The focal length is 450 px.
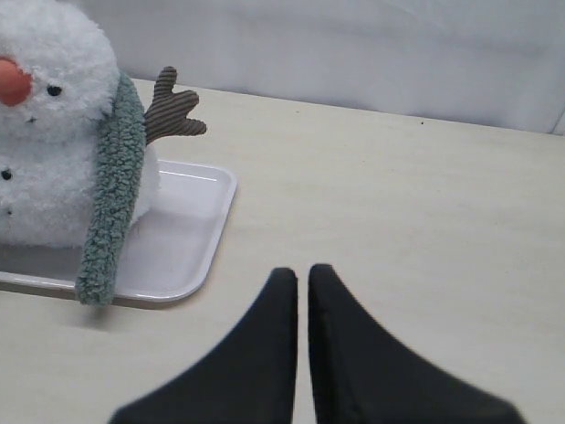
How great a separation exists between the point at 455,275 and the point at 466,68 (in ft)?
1.22

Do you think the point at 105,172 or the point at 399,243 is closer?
the point at 105,172

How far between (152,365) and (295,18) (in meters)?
0.51

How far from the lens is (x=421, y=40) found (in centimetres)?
62.9

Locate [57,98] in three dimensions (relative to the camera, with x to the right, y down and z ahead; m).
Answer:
(-0.146, -0.074, 0.292)

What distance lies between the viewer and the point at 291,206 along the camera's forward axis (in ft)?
1.53

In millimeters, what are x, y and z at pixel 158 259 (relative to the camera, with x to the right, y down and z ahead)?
(-105, 39, 383)

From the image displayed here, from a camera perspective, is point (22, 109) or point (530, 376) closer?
point (22, 109)

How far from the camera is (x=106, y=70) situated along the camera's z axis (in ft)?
1.02

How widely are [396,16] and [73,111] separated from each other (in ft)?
1.57

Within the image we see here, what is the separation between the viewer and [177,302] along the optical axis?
1.143 ft

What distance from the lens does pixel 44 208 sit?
0.32 m

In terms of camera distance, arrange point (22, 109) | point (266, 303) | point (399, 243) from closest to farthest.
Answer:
point (266, 303) < point (22, 109) < point (399, 243)

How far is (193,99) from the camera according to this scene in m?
0.36

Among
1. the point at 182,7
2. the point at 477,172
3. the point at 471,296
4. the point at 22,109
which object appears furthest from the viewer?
the point at 182,7

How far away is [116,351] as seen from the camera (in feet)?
1.02

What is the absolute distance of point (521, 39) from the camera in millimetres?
615

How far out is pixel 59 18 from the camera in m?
0.29

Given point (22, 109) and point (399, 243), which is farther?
point (399, 243)

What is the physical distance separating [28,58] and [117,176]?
0.294ft

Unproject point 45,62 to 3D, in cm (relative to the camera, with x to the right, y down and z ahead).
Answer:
(-14.9, -9.4, 28.3)

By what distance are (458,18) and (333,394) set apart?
655 mm

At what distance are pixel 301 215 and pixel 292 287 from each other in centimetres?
35.1
